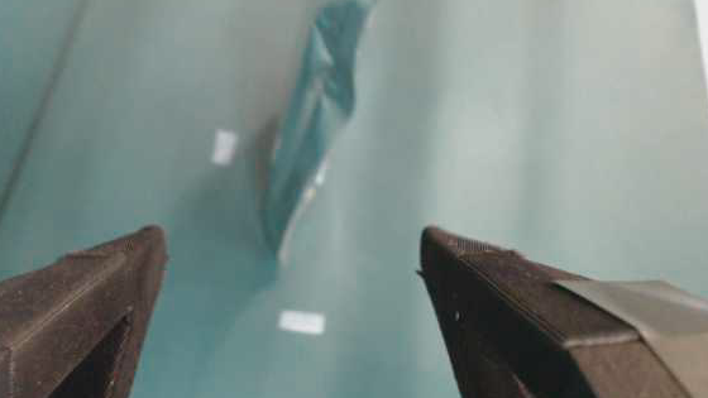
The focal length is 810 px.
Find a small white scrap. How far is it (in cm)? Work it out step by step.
Location: (301, 322)
Edges: (280, 319), (324, 325)
Size in the image = √((324 − 280)² + (325 − 319)²) = 44 px
Real size ≈ 1.7 cm
Distance = focal length × real size ÷ size in the image = 810 × 1.7 ÷ 44 = 31.3 cm
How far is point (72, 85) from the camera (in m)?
0.361
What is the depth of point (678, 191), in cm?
37.7
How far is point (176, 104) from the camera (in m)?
0.363
